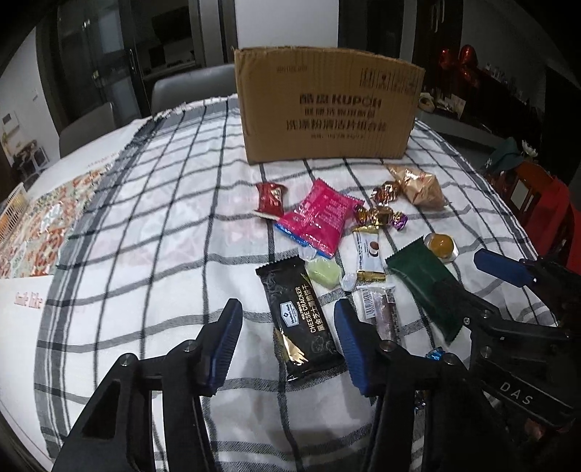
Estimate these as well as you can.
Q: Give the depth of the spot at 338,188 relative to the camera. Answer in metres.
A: 0.246 m
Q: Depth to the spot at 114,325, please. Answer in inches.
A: 5.8 in
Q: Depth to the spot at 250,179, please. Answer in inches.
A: 10.2 in
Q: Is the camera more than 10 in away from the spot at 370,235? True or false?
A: false
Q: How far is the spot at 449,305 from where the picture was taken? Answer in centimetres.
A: 11.0 cm
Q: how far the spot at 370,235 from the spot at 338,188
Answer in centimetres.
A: 8.0 cm
